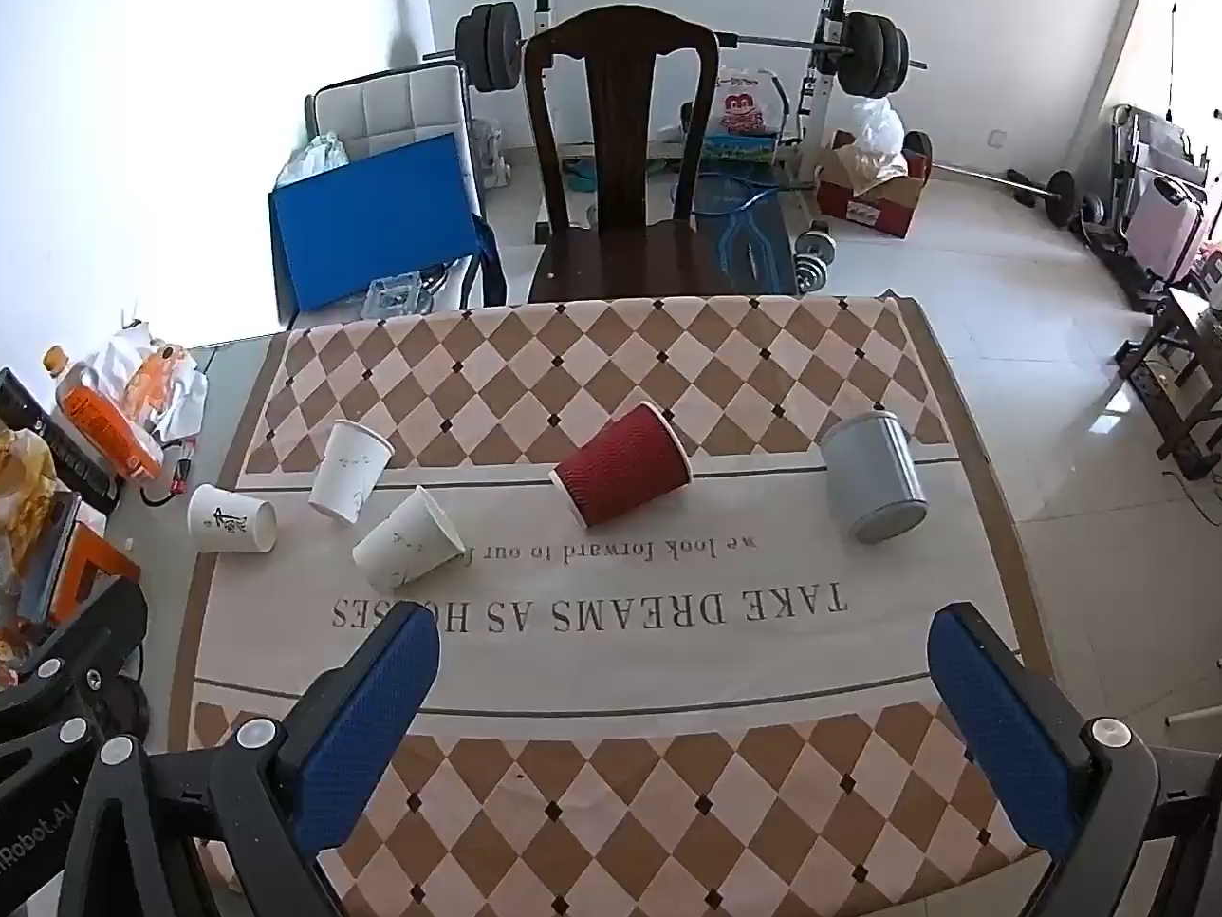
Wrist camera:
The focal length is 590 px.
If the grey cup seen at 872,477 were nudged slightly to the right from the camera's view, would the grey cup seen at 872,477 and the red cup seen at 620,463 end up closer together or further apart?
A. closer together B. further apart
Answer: B
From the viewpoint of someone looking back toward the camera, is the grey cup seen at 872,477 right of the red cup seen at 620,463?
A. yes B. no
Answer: B
